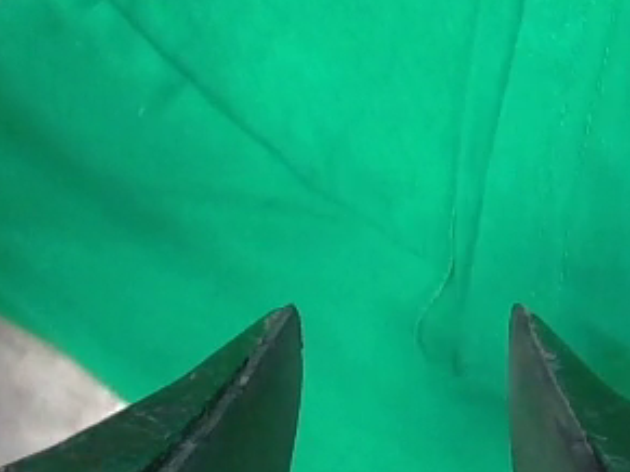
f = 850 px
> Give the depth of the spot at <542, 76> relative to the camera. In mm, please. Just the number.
193
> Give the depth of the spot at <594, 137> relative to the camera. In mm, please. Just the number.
192
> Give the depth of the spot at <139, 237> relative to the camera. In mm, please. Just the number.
230
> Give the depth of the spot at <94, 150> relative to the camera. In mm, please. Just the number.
228
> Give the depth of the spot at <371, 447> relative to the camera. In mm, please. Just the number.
216
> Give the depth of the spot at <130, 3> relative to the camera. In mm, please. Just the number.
219
